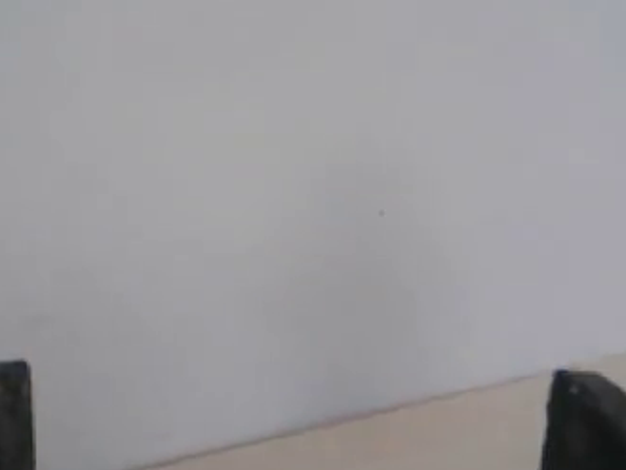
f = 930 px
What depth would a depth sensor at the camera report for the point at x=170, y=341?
23.9 in

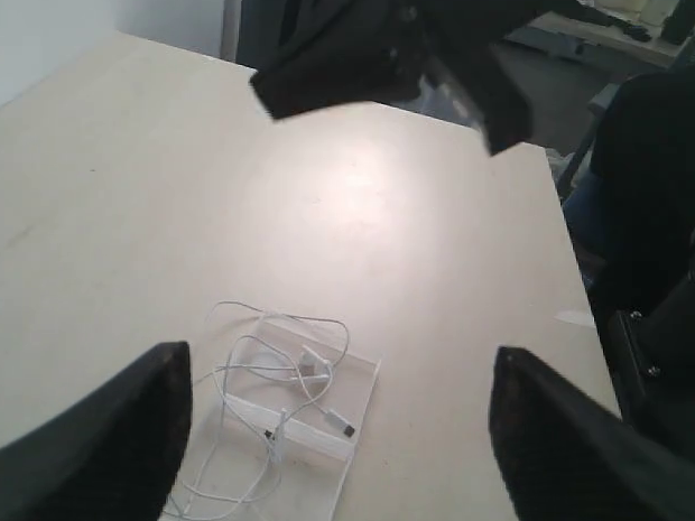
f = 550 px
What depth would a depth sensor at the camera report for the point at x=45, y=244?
19.6 in

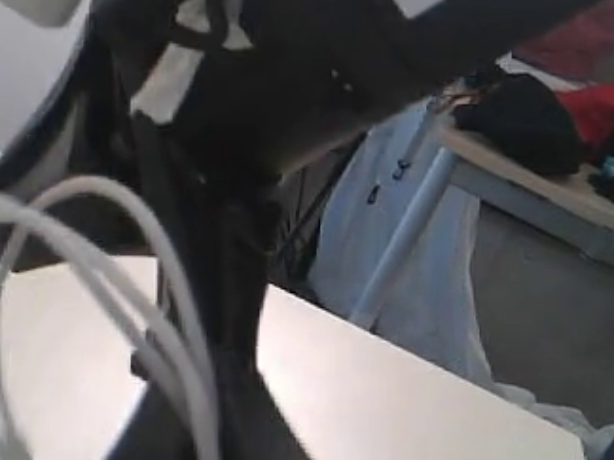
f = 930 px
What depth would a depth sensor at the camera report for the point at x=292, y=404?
28.0 in

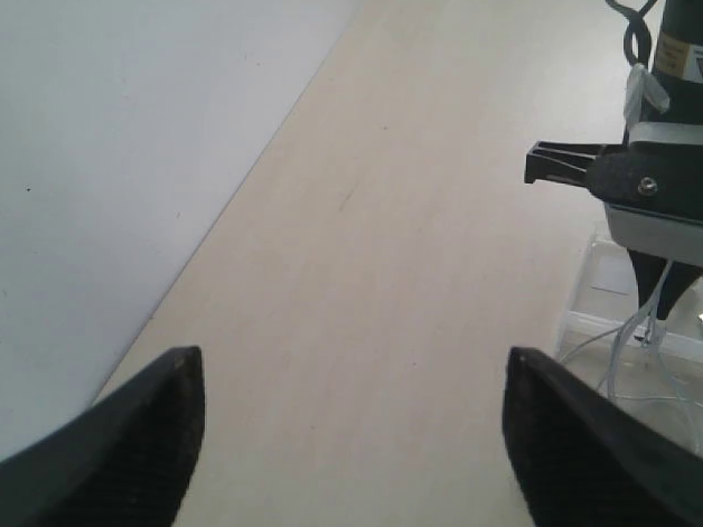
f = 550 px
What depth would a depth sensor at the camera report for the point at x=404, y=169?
22.2 in

